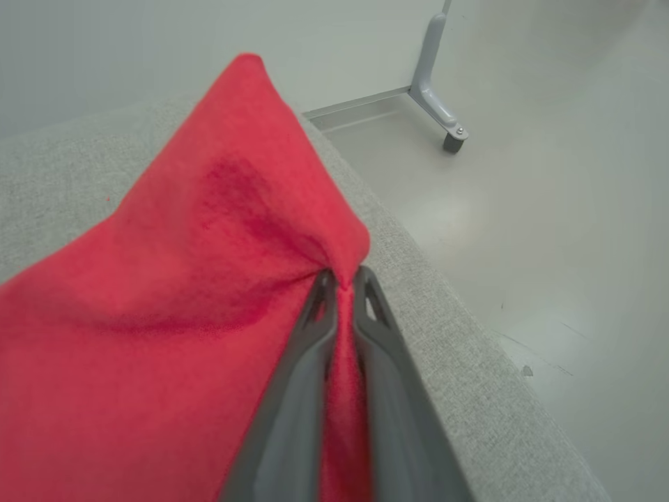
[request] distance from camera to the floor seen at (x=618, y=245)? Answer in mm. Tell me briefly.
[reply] 616 millimeters.
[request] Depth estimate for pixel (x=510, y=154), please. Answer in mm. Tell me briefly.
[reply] Estimated at 731 millimeters.
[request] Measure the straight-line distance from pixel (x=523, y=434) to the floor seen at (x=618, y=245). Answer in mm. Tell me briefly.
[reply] About 618 millimeters apart.
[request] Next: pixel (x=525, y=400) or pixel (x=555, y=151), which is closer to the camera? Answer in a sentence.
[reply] Pixel (x=525, y=400) sits closer.
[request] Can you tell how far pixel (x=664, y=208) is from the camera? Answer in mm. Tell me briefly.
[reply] 682 millimeters.
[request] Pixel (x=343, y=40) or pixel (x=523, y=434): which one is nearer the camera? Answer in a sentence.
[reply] Pretty sure it's pixel (x=523, y=434).
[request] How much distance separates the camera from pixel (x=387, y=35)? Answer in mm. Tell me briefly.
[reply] Around 700 millimeters.
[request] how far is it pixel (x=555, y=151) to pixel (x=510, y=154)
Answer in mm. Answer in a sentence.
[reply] They're about 114 millimeters apart.
